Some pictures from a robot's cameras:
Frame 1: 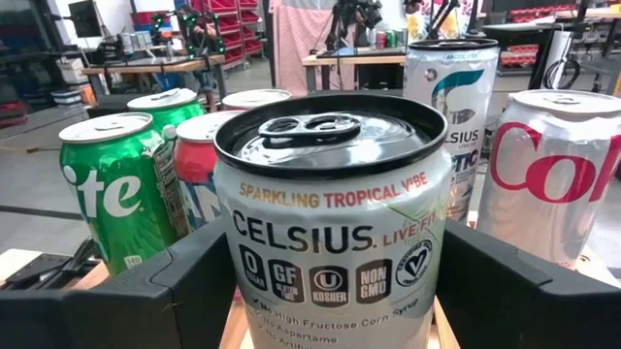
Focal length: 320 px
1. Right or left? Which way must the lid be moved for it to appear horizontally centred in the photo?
Right
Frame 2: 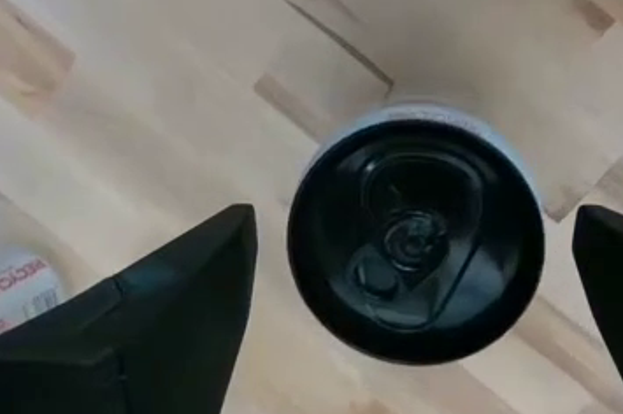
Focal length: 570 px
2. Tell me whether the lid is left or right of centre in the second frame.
Right
